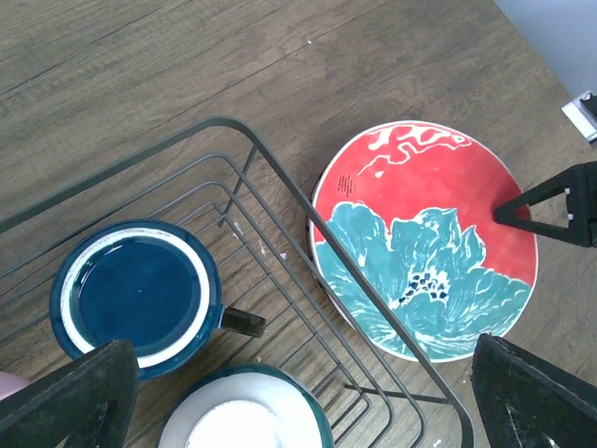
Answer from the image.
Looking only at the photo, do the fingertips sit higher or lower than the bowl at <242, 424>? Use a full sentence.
The fingertips are higher in the photo.
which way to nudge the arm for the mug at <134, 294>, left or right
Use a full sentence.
The mug at <134, 294> is positioned to the gripper's left.
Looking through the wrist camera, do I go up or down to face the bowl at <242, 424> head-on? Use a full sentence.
To point straight at the bowl at <242, 424>, the robot's hand shifts in its camera picture down.
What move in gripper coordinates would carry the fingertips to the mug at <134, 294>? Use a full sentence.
In the end effector's own frame, reaching the mug at <134, 294> takes a move of 8.6 cm to the left, 3.7 cm down and 8.1 cm forward.
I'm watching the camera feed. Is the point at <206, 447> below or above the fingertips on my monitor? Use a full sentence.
In the photo, the point at <206, 447> is below the fingertips.
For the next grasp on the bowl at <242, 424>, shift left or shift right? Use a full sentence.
To line up with the bowl at <242, 424>, the gripper must shift left.
